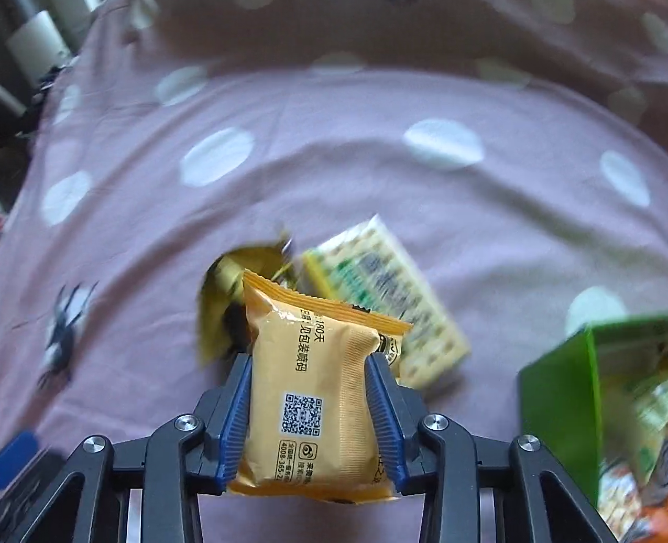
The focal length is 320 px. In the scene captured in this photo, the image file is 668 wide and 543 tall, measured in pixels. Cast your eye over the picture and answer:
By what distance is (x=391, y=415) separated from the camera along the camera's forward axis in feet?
0.272

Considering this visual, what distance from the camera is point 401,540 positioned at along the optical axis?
12.1cm

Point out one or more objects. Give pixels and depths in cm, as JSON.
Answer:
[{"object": "pink spotted bedsheet", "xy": [313, 171], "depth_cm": 24.0}, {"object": "orange snack pack", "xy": [313, 391], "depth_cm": 10.3}, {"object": "flat yellow-green cracker pack", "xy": [392, 297], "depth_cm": 17.2}, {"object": "crumpled gold wrapper", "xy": [221, 307], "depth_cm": 14.9}, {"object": "green box", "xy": [559, 391], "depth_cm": 11.1}]

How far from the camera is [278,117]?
0.281 m

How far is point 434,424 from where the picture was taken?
7.7cm

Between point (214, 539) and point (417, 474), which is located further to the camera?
point (214, 539)

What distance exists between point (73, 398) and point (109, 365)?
0.046 metres

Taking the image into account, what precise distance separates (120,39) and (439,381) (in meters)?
0.569

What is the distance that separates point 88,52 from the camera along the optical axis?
30.5 cm

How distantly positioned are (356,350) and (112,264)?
218 mm

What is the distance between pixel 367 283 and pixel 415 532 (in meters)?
0.141

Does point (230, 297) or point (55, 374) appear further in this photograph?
point (55, 374)

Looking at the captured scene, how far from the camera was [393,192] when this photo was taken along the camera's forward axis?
22.5cm

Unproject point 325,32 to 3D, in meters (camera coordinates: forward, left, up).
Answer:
(0.333, 0.005, 0.308)

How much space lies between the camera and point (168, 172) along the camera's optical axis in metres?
0.262

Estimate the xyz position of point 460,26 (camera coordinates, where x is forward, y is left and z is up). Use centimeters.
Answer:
(28.9, -16.1, 29.8)

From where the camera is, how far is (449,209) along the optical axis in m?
0.214

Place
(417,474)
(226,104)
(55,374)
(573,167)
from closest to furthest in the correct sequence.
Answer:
(417,474) < (55,374) < (573,167) < (226,104)
